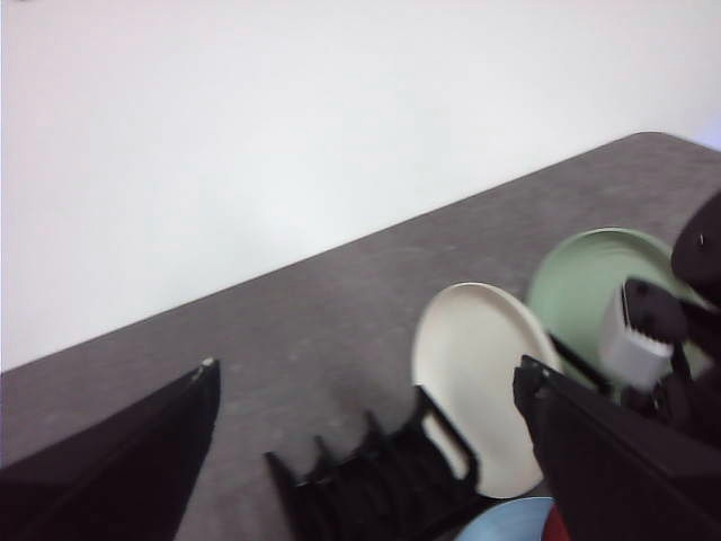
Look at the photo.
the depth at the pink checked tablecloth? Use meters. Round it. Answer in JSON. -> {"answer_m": null}
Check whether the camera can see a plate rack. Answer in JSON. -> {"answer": true}
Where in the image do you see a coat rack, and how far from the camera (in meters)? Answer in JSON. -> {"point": null, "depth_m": null}
